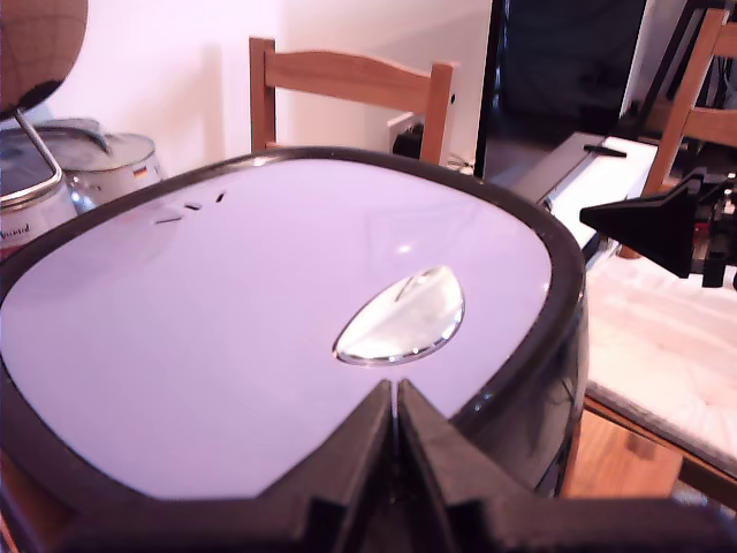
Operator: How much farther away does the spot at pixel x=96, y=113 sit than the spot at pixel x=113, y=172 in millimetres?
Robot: 189
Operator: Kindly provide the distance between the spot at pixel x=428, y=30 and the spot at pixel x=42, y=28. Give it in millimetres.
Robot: 926
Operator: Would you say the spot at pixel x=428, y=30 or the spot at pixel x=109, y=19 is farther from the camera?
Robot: spot at pixel x=428, y=30
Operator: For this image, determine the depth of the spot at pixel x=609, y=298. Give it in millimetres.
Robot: 967
